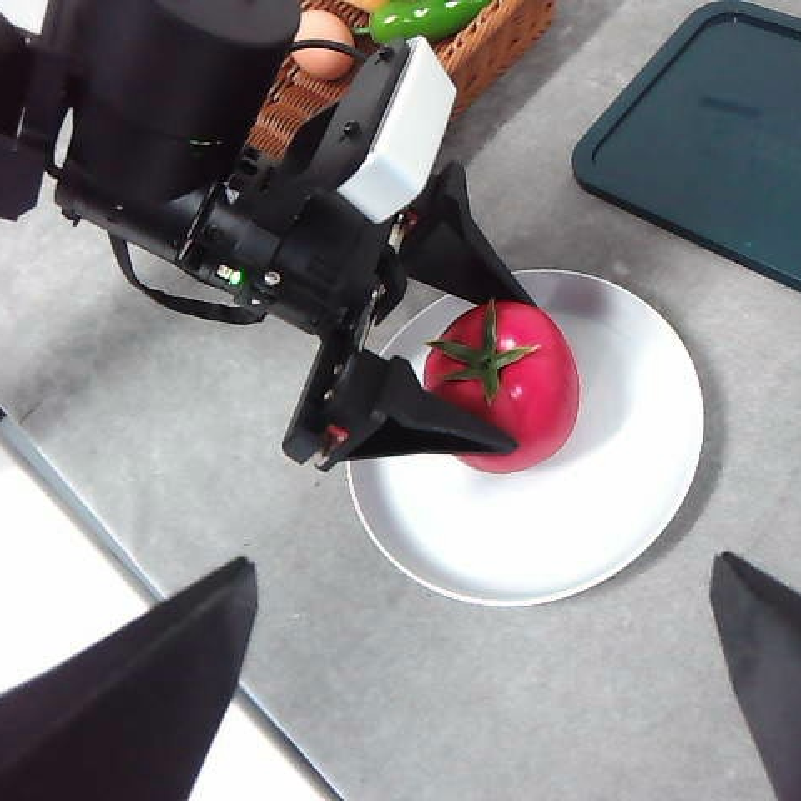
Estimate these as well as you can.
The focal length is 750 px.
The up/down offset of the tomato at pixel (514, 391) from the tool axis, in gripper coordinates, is 44 mm down.
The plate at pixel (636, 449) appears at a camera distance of 373 mm.
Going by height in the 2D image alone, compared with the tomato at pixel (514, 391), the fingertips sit lower.
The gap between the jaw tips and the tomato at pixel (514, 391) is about 207 mm.
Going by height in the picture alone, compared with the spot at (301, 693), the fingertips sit higher.
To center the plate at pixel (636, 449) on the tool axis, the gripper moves 75 mm to the right and 87 mm down.
